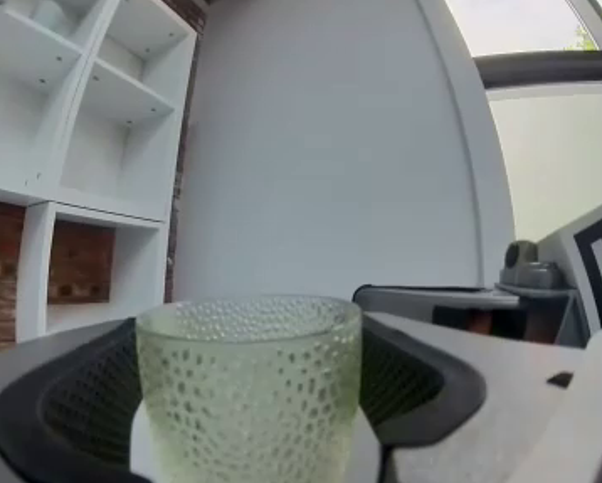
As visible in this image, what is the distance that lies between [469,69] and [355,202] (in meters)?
0.537

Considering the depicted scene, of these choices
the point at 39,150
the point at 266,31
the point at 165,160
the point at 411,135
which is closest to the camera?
the point at 39,150

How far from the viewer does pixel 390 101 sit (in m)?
0.701

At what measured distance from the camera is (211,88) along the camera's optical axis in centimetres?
96.7

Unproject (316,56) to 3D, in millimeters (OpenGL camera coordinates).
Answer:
(84, 670, -789)

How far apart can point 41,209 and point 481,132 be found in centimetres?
105.0

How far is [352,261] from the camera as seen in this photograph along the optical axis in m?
0.728

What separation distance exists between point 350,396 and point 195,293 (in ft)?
3.126

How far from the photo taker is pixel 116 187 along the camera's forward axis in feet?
2.091

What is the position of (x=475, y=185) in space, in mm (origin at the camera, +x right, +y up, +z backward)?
(459, 129, -612)

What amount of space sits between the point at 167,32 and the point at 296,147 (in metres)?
0.576

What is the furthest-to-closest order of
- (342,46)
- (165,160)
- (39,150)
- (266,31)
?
(266,31)
(342,46)
(165,160)
(39,150)

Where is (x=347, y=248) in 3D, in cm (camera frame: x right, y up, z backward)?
(13.2, -2.0, -73.5)

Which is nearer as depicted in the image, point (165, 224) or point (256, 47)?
point (165, 224)

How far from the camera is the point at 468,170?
62.4cm

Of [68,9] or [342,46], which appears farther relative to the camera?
[342,46]

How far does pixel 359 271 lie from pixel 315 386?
2.225ft

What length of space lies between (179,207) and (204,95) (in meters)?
0.543

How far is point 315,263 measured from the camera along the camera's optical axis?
0.765 metres

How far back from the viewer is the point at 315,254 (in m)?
0.767

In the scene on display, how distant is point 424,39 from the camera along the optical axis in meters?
0.657

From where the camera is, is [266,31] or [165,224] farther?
[266,31]

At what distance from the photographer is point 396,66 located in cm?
69.2
